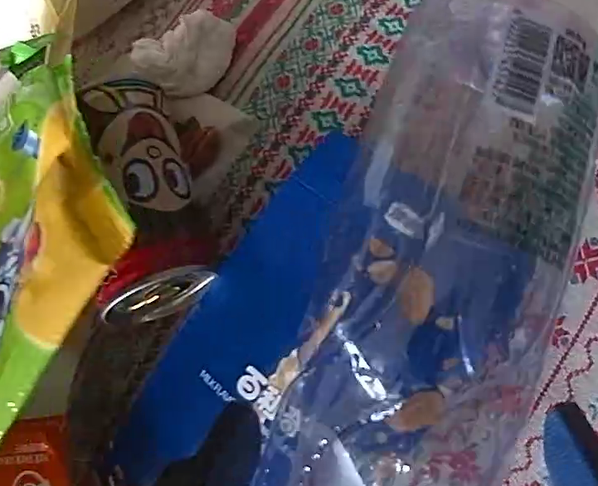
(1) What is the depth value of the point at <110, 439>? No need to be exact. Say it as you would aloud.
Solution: one hundred eighty-four millimetres
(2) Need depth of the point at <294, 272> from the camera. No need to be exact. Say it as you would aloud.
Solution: one hundred sixty-eight millimetres
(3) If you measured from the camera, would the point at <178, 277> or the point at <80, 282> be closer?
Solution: the point at <80, 282>
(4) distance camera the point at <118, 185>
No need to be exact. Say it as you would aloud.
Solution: one hundred sixty-six millimetres
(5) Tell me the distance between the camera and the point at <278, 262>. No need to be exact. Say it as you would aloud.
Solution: one hundred seventy-one millimetres
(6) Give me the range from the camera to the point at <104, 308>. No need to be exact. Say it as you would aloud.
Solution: one hundred sixty-five millimetres
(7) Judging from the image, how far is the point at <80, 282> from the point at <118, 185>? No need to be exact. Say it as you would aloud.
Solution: fifty millimetres
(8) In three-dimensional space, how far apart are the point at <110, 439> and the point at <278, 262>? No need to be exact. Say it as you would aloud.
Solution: one hundred millimetres
